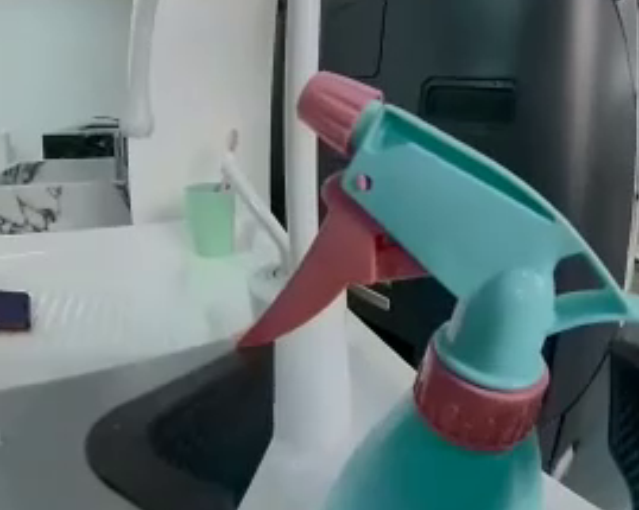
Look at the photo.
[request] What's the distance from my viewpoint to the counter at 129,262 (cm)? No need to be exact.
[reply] The depth is 49 cm.
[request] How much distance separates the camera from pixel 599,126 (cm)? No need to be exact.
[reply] Maybe 30 cm.
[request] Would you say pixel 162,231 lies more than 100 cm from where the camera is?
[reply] No
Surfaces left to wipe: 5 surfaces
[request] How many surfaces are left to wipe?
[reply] 5 surfaces
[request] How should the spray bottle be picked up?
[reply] Grip it around the neck or body and avoid squeezing the trigger.
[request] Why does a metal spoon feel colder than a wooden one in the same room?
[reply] Metal conducts heat away from your hand faster than wood does.
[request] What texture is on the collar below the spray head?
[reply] Raised ridges
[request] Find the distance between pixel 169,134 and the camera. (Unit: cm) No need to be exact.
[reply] Estimated at 59 cm.
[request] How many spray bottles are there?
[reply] One
